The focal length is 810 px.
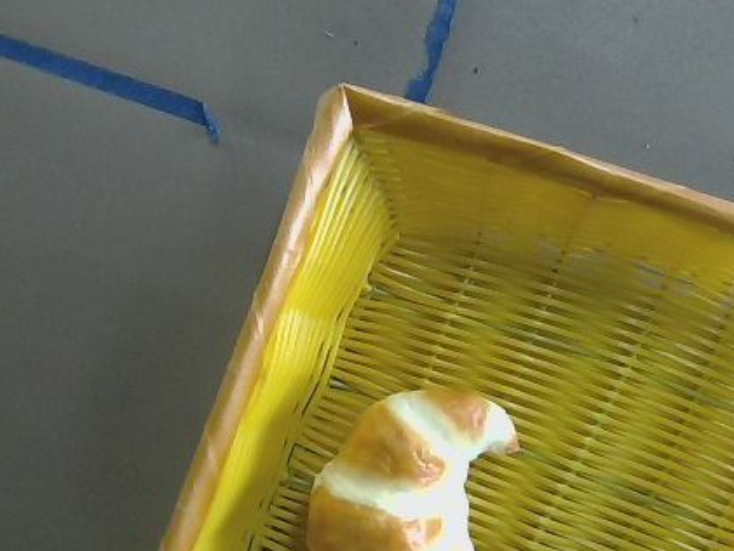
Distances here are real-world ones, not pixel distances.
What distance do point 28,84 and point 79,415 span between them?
15.6 centimetres

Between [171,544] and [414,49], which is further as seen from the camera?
[414,49]

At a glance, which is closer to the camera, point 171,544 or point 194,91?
point 171,544

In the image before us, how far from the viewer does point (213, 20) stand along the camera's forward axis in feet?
1.232

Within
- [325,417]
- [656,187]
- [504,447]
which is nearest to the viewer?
[656,187]

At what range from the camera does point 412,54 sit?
0.367 meters

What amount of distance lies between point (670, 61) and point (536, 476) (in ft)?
0.630

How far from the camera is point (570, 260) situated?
1.127 ft

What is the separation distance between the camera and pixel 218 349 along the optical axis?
1.203 ft

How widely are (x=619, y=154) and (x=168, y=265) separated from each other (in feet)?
0.687

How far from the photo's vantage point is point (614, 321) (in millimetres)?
345

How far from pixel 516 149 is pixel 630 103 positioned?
0.095 metres

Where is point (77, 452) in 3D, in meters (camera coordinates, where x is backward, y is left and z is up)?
(-0.370, 0.133, -0.081)

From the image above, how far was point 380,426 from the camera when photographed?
12.22 inches

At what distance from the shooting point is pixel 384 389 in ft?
1.143

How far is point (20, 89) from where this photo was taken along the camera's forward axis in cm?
38.0

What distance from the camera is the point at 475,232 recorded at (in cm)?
34.5

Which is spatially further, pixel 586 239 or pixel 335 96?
pixel 586 239

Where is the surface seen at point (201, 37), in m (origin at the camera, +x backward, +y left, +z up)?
(-0.375, 0.076, 0.109)

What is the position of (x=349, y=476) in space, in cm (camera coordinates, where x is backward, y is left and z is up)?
(-30.8, 0.7, -7.8)

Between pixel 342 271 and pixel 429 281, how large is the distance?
0.138ft

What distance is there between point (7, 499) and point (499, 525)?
0.736ft

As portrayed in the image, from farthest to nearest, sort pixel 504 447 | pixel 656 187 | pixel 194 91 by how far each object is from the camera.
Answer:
pixel 194 91, pixel 504 447, pixel 656 187
